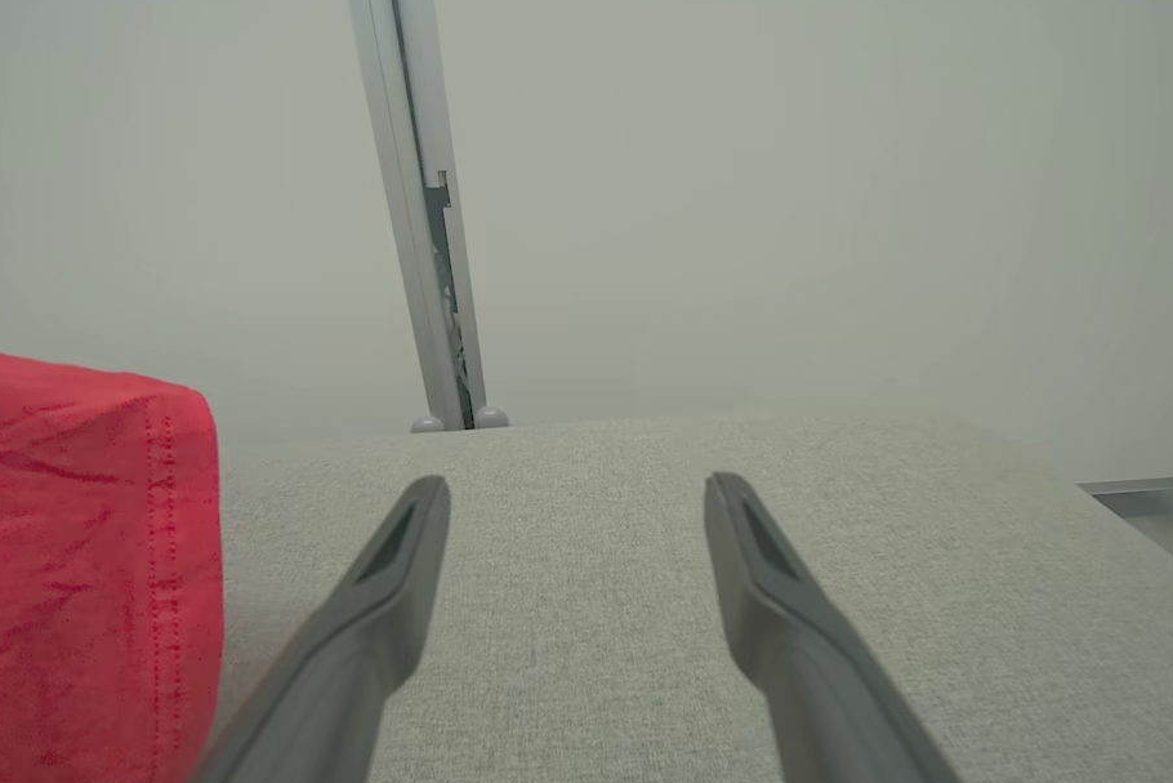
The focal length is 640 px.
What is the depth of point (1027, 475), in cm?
36.4
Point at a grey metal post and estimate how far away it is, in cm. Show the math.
Location: (415, 181)
Edge pixels: (384, 180), (456, 168)
Apparent span = sqrt((456 - 384)^2 + (180 - 168)^2) = 73 px
Physical span ≈ 7.3 cm
Depth = focal length * physical span / apparent span = 640 * 7.3 / 73 = 64.0 cm
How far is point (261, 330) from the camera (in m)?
0.696
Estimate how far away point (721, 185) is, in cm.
65.0
